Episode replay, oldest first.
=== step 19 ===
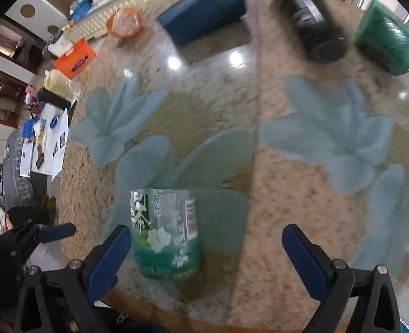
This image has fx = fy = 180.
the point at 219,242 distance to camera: 7.0 in
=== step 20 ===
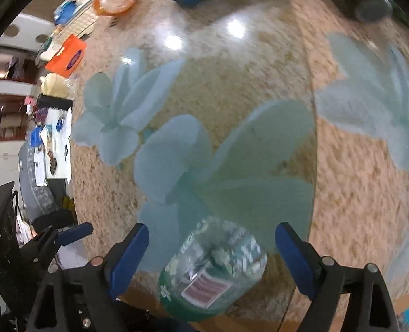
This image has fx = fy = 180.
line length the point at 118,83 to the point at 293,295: 12.3 in
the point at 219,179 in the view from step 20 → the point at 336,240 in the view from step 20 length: 4.9 in
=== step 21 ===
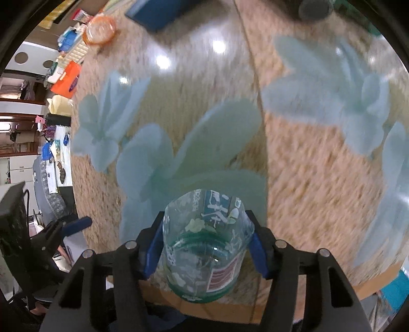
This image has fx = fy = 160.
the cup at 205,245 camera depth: 3.1 in
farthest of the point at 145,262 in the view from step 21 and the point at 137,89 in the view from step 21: the point at 137,89 in the view from step 21
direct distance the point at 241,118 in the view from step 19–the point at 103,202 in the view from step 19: 8.3 in
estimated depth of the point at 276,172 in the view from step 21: 4.9 in
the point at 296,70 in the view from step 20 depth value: 4.7 in
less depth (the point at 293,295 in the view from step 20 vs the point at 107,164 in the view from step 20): the point at 293,295 in the view from step 20
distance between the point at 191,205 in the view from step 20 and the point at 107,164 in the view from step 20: 4.7 in
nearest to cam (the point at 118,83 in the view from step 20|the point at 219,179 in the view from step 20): the point at 219,179 in the view from step 20
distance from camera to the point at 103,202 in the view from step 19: 8.7 in
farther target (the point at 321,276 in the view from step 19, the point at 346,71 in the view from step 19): the point at 346,71 in the view from step 19
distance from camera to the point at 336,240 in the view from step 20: 4.5 in
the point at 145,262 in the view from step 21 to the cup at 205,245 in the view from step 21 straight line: 1.3 in
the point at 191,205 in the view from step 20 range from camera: 6.2 in
